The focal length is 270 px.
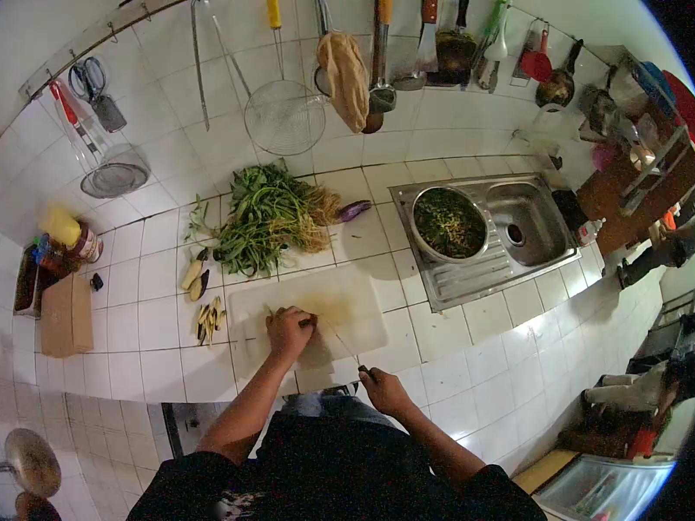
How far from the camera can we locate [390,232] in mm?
747

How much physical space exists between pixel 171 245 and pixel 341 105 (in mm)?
639

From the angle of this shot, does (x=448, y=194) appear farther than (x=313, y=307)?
Yes

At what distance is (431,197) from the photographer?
76.1 centimetres

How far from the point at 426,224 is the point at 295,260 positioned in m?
0.380

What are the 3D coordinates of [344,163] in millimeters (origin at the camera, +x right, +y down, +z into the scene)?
(-6, -298, 787)

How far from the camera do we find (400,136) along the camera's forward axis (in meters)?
0.744

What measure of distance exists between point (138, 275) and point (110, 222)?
290 mm

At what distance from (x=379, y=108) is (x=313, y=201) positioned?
303mm

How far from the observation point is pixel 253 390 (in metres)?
0.467

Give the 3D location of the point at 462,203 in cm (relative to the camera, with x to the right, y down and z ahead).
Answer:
(34.6, -16.7, 73.5)

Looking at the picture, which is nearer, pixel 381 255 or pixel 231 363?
pixel 231 363

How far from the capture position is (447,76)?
1.700 feet

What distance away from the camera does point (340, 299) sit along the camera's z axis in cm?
67.5

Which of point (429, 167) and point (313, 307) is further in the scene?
point (429, 167)

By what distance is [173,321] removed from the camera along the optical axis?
0.615m

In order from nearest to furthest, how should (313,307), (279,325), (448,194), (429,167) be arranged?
(279,325) < (313,307) < (448,194) < (429,167)

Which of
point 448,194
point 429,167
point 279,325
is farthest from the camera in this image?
point 429,167

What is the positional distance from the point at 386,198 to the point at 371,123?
23.6 cm

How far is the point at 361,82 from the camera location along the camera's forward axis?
0.427 meters

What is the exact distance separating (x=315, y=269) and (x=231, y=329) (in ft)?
0.888

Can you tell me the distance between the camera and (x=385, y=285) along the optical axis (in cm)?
68.8

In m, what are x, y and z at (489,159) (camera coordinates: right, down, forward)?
(0.522, -0.356, 0.820)
